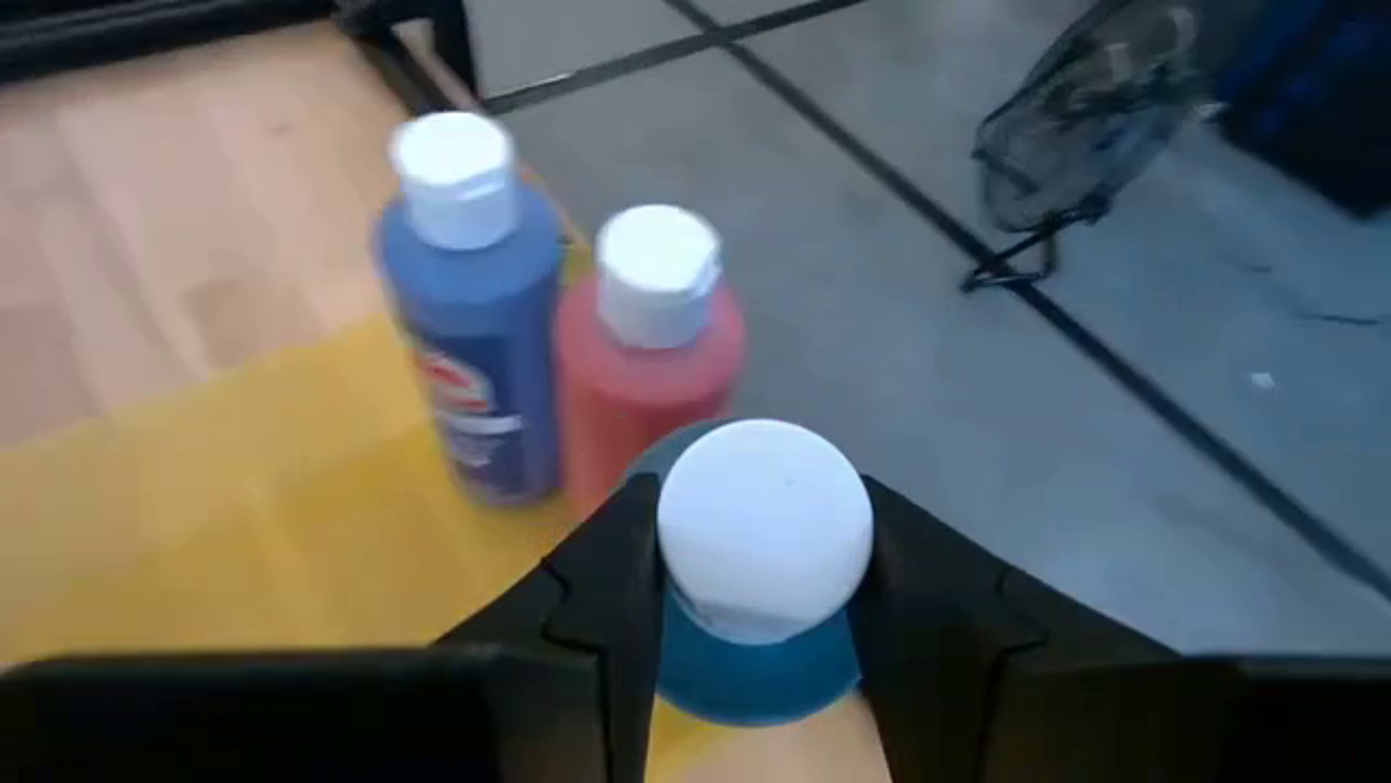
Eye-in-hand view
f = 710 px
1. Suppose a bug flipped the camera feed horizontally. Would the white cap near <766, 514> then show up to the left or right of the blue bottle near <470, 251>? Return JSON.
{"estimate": "left"}
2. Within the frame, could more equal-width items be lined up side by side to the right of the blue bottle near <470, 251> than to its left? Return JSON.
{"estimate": "yes"}
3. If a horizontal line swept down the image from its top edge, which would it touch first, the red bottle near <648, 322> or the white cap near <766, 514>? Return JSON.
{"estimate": "the red bottle"}
